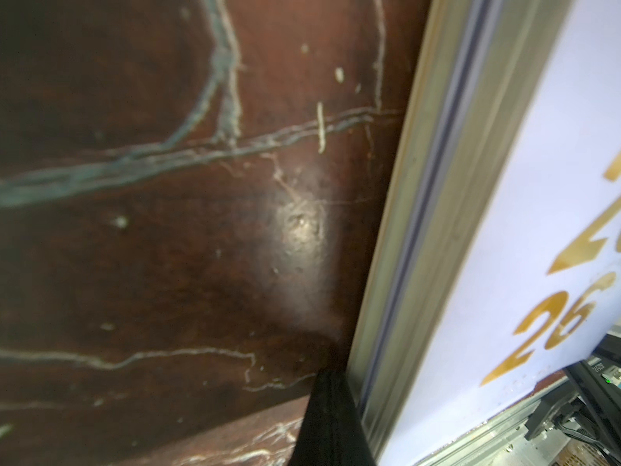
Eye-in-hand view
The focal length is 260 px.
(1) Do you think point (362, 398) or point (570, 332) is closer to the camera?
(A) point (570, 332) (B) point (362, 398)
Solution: (B) point (362, 398)
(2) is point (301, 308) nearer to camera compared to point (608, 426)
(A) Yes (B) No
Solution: (A) Yes
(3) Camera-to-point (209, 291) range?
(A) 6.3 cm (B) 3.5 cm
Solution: (A) 6.3 cm
